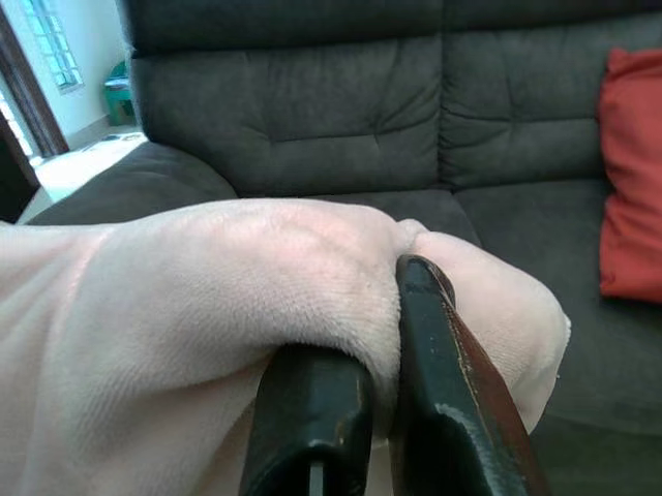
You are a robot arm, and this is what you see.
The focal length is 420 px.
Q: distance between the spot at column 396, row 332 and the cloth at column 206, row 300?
2.9 cm.
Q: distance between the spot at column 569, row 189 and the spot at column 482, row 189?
16.5 cm.
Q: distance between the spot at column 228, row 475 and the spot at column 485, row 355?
5.1 cm.
